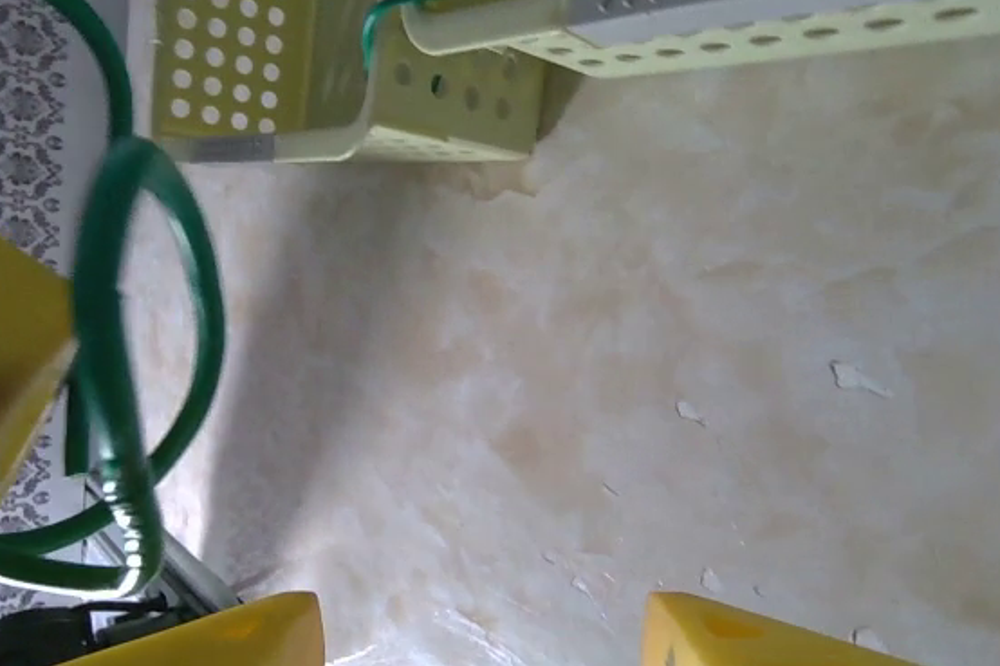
1. Can you confirm the yellow basket at [264, 4] lies to the right of the end effector?
(A) Yes
(B) No
B
2. How far is the yellow basket at [264, 4] beyond where the jaws currently end, along the gripper axis?
(A) 17 centimeters
(B) 35 centimeters
(C) 25 centimeters
B
3. From the wrist camera's point of view, how high or low is the yellow basket at [264, 4] relative to the gripper's aim?
(A) up 8 centimeters
(B) down 8 centimeters
A
